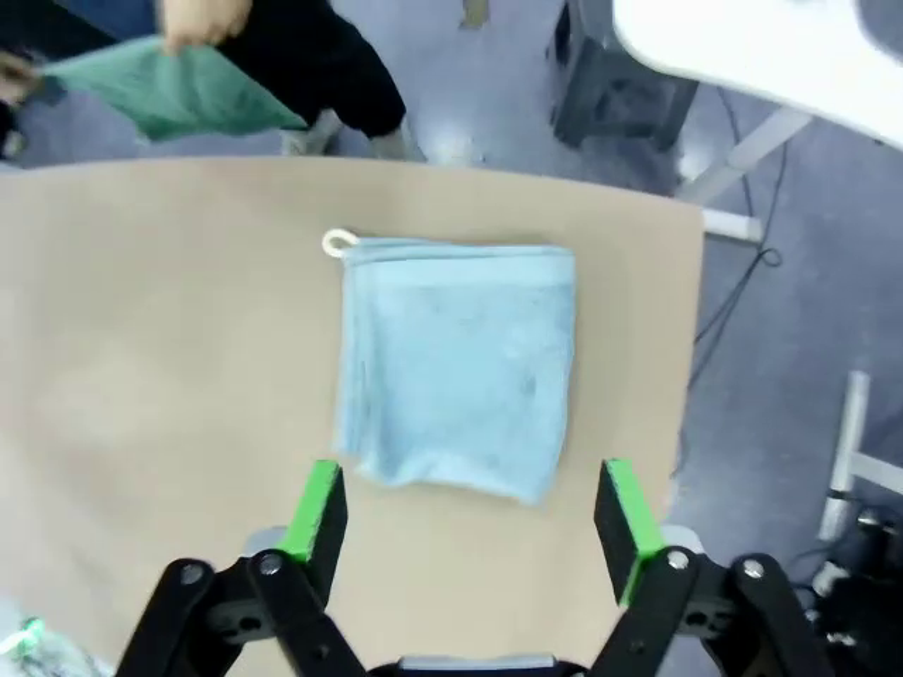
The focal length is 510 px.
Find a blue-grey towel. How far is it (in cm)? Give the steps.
Pixel: (460, 367)
Endpoints: (437, 483), (452, 245)
Size in pixels = sqrt((452 - 437)^2 + (483 - 245)^2) = 238 px
Physical size: about 17.4 cm
Depth = focal length * physical size / size in pixels = 510 * 17.4 / 238 = 37.3 cm
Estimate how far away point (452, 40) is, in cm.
127.6
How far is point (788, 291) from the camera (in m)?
1.18
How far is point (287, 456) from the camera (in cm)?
41.0
